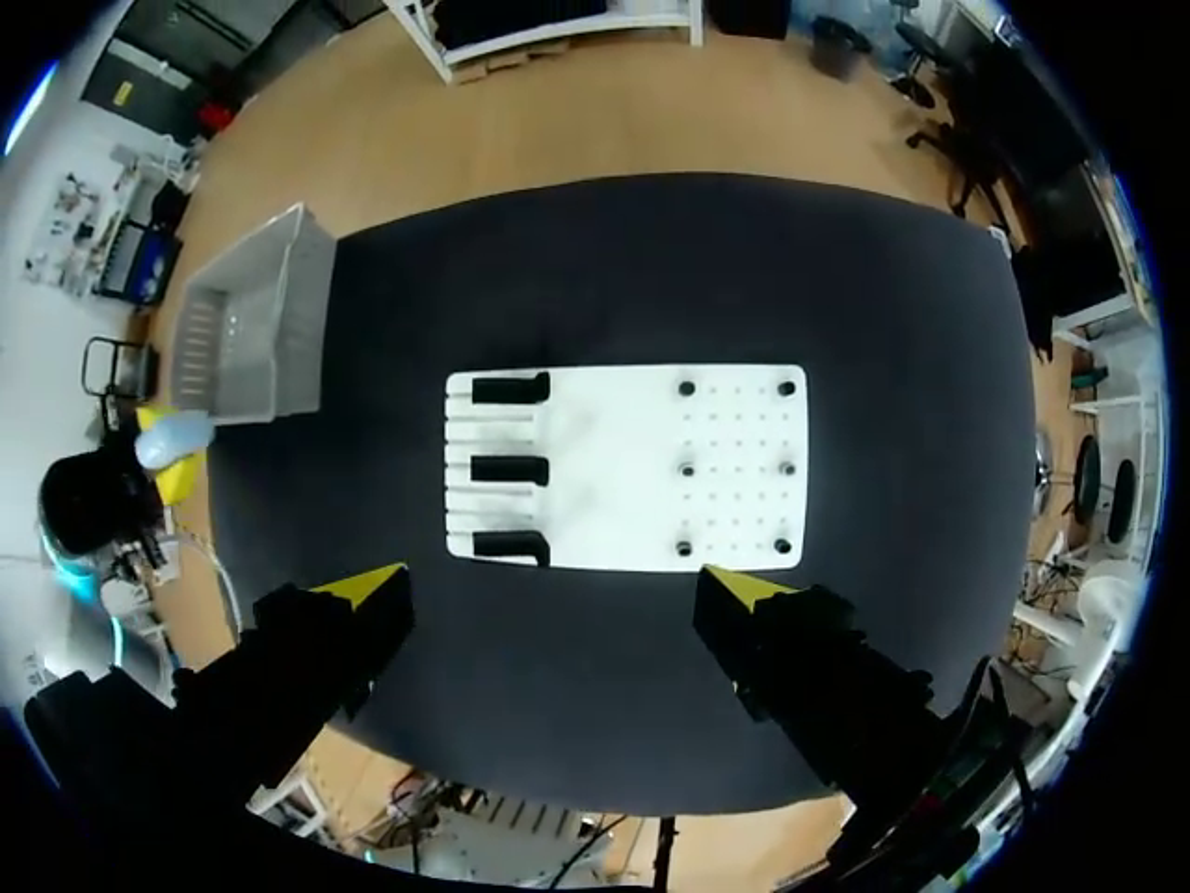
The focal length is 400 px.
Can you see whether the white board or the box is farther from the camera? the box
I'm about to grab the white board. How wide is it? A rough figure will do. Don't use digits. sixteen centimetres
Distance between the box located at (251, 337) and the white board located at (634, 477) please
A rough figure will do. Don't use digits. fifty-five centimetres
